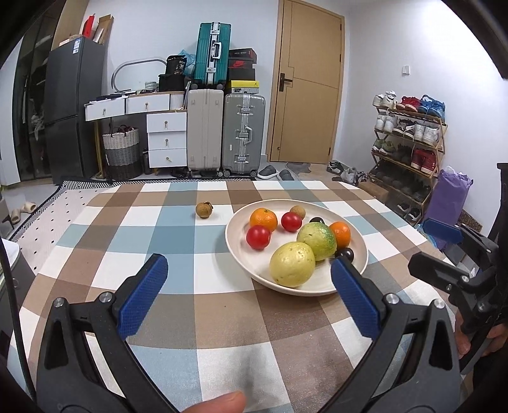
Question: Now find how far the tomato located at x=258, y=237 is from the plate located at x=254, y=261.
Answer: 1.2 inches

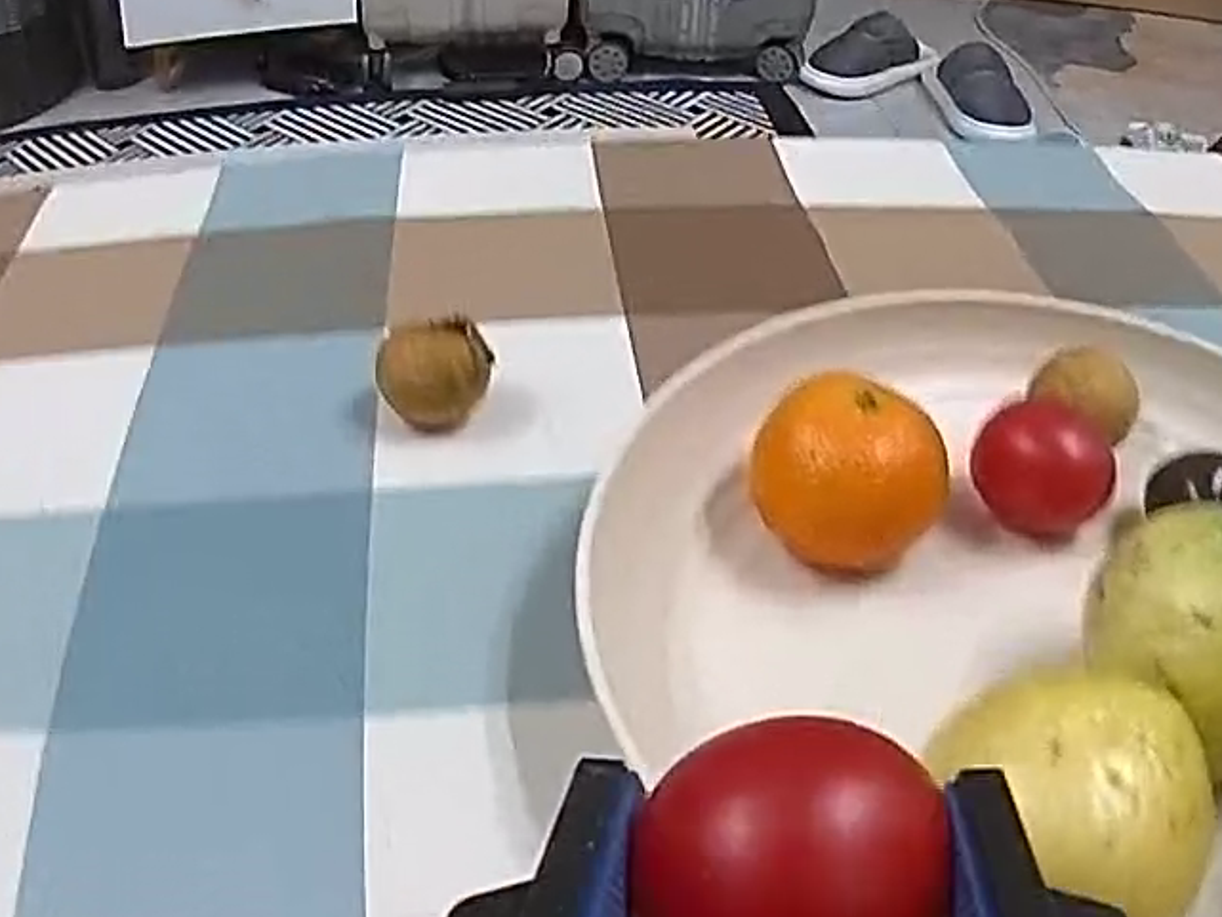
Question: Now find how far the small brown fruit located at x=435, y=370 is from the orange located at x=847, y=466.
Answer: 3.9 inches

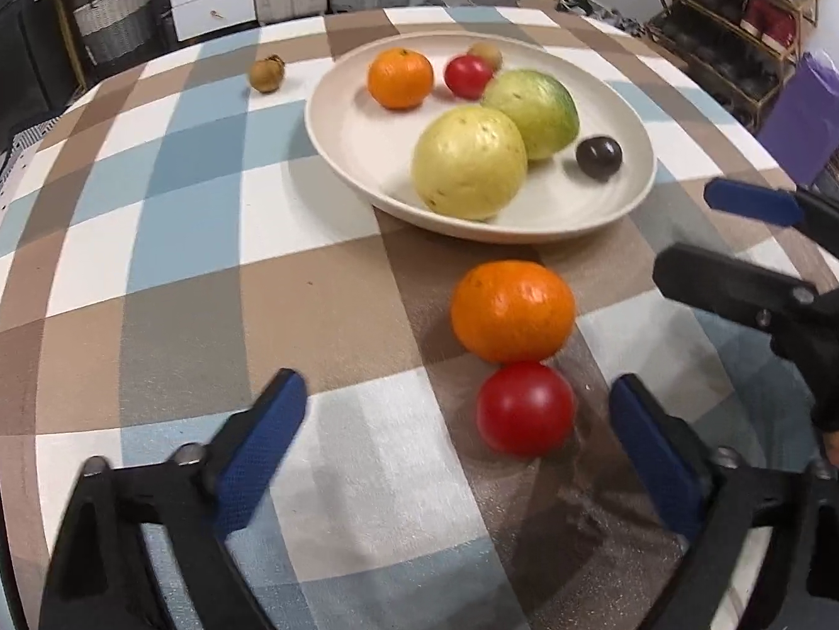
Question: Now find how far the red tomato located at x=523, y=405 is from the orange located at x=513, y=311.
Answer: 1.1 inches

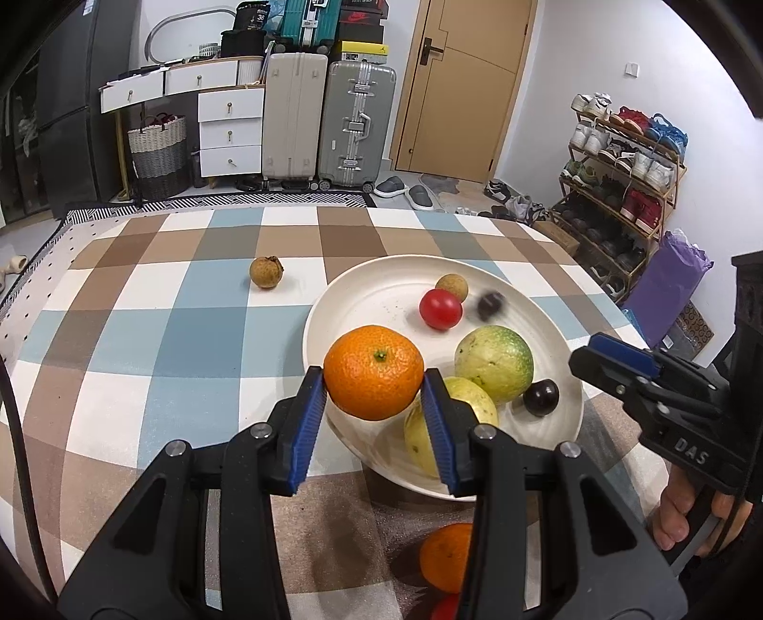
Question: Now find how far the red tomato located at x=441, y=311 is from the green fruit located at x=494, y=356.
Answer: 2.5 inches

